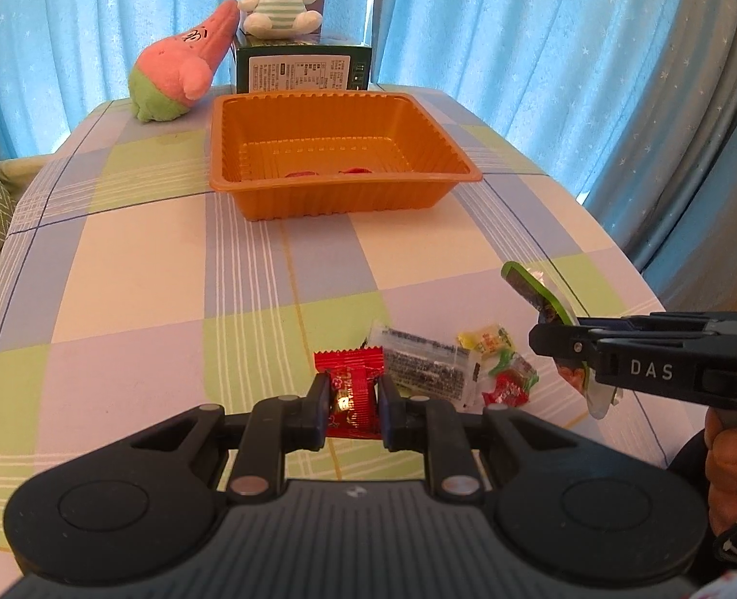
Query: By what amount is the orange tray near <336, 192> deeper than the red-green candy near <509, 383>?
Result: around 7.9 centimetres
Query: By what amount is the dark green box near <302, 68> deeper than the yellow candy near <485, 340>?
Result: around 16.3 centimetres
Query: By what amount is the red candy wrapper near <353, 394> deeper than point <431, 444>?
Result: around 6.6 centimetres
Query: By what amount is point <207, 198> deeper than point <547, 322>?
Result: around 15.9 centimetres
